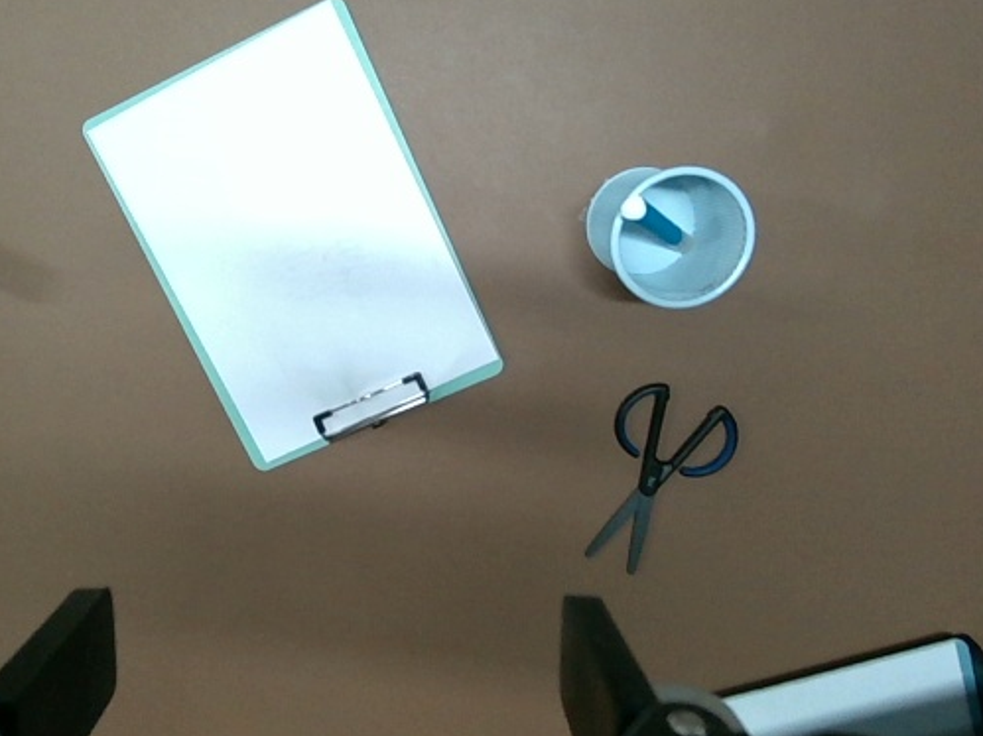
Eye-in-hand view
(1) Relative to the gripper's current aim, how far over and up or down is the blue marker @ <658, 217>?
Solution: Right 18.4 cm, then up 9.8 cm.
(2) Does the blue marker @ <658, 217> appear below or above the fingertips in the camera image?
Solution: Above.
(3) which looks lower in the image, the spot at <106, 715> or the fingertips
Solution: The spot at <106, 715>.
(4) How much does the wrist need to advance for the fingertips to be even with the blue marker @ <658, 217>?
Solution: About 33.9 cm.
